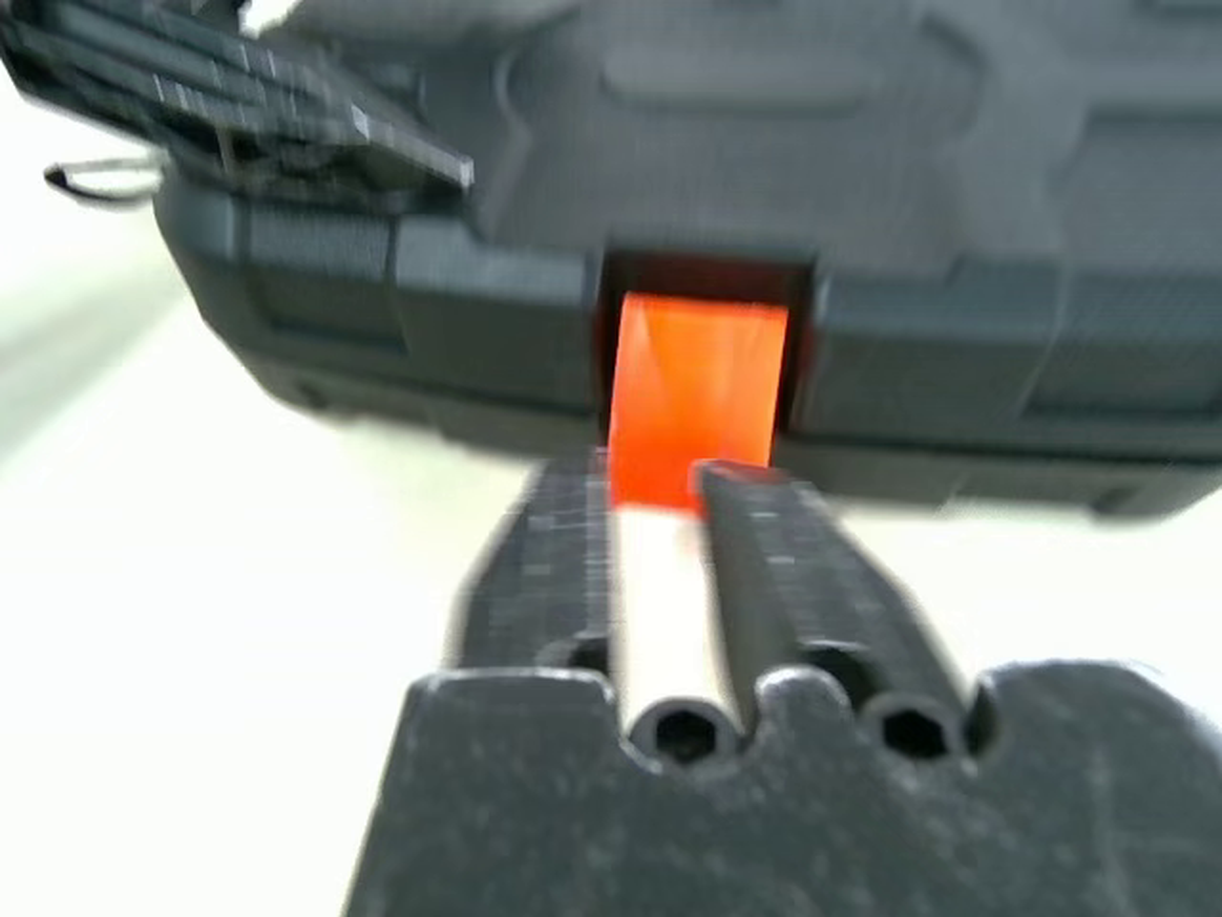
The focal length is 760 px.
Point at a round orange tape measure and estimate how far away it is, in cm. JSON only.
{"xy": [697, 362], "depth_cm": 13.0}
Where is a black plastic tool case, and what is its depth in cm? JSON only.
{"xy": [974, 186], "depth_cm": 13.3}
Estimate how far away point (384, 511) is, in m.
0.18
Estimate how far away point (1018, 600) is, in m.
0.15
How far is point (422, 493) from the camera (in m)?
0.18
